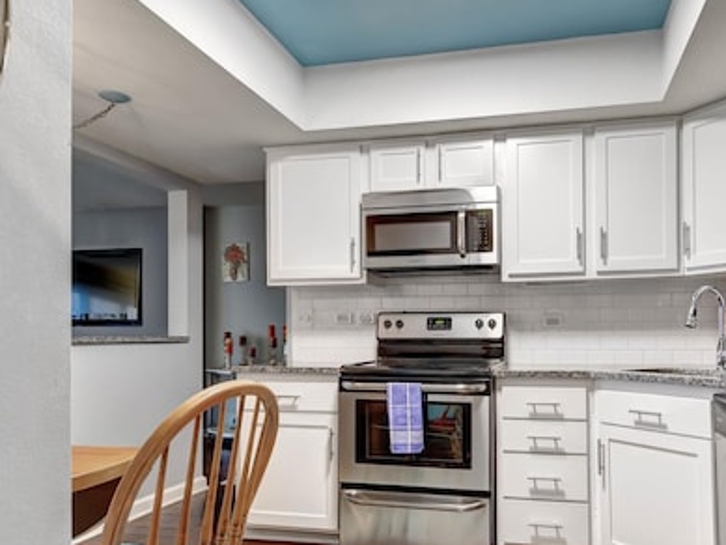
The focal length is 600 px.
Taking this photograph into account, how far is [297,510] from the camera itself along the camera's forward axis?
2.98 meters

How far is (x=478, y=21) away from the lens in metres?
2.60

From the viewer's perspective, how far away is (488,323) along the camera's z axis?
10.5 feet

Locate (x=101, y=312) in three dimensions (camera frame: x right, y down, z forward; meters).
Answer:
(-2.29, 0.37, 5.77)

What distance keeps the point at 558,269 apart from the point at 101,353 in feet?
8.22

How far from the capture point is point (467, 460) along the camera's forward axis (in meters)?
2.68

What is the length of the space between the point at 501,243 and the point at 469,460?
107 centimetres

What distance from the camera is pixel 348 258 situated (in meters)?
3.27

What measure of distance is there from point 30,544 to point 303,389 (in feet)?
7.79

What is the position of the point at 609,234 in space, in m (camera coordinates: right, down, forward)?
(1.21, -0.19, 2.81)

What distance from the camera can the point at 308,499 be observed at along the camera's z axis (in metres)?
2.96

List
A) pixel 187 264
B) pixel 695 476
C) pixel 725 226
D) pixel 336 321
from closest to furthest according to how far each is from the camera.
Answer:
pixel 695 476
pixel 725 226
pixel 336 321
pixel 187 264

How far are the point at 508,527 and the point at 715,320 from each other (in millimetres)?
1478

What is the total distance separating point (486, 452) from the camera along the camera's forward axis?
2.64 m

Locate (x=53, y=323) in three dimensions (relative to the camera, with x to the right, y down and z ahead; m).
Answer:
(-0.34, 0.06, 0.74)

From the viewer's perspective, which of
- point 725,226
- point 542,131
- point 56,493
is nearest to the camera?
point 56,493

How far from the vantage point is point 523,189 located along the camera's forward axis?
2.97 meters

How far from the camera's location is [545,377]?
2630 millimetres

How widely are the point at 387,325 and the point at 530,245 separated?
951 millimetres

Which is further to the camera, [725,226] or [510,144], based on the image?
[510,144]

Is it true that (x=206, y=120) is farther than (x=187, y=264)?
No

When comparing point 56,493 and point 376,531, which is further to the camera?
point 376,531

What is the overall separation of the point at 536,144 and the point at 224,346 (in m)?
2.78
